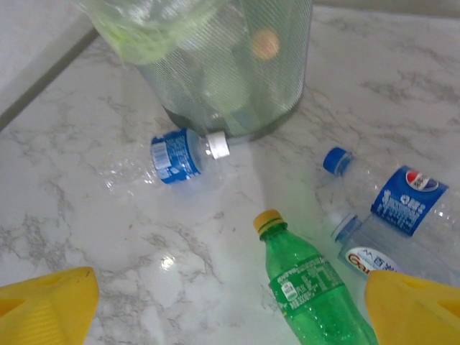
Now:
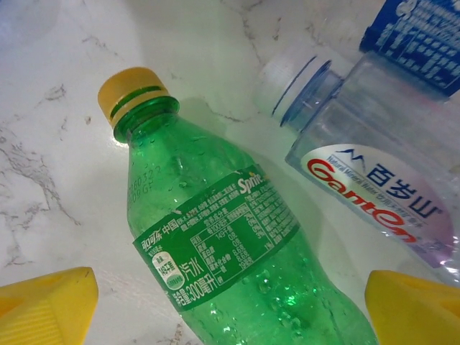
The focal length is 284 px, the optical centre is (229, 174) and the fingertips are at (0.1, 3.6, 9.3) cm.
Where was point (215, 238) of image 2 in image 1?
[311, 277]
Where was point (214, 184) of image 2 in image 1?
[310, 256]
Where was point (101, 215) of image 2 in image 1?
[235, 279]
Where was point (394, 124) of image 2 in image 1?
[384, 242]
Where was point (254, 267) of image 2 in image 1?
[327, 291]
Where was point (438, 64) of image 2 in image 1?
[402, 222]
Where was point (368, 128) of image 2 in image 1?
[372, 242]
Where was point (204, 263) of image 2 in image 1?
[307, 287]
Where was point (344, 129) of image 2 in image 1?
[363, 242]
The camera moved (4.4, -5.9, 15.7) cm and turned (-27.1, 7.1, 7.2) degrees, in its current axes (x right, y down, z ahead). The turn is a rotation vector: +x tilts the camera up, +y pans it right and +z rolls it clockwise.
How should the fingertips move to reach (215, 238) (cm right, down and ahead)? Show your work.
Same point in image 1: (311, 277)
Lens distortion: small
Without the rotation = (311, 277) rotated by (27.1, -7.1, -7.2) degrees = (274, 130)
Shift in y = 130 - 238 = -108 px
Pixels from centre = 130 - 174 = -44 px
Depth = (focal length * move down - pixels from centre * move ahead) / shift = (284 * (-5.9) - (-44) * 15.7) / (-108) = (-1675.6 - (-690.8)) / (-108) = -984.8 / (-108) = 9.1 cm
Right of the camera = (x - centre x) * depth / focal length = (215 - 229) * 9.1 / 284 = -0.4 cm
Down from the camera = (y - centre y) * depth / focal length = (238 - 174) * 9.1 / 284 = 2.1 cm
From the fingertips = (right, down, depth) - fingertips = (-0.4, 2.1, 9.1) - (0.1, 3.6, 9.3) = (-0.5, -1.5, -0.2) cm
Is that point where the fingertips would close? maybe
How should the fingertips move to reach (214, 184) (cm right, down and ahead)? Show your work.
Same point in image 1: (310, 256)
Lens distortion: small
Without the rotation = (310, 256) rotated by (27.1, -7.1, -7.2) degrees = (272, 110)
Shift in y = 110 - 184 = -74 px
Pixels from centre = 110 - 174 = -64 px
Depth = (focal length * move down - pixels from centre * move ahead) / shift = (284 * (-5.9) - (-64) * 15.7) / (-74) = (-1675.6 - (-1004.8)) / (-74) = -670.8 / (-74) = 9.1 cm
Right of the camera = (x - centre x) * depth / focal length = (214 - 229) * 9.1 / 284 = -0.5 cm
Down from the camera = (y - centre y) * depth / focal length = (184 - 174) * 9.1 / 284 = 0.3 cm
From the fingertips = (right, down, depth) - fingertips = (-0.5, 0.3, 9.1) - (0.1, 3.6, 9.3) = (-0.6, -3.3, -0.2) cm
Is that point where the fingertips would close? no
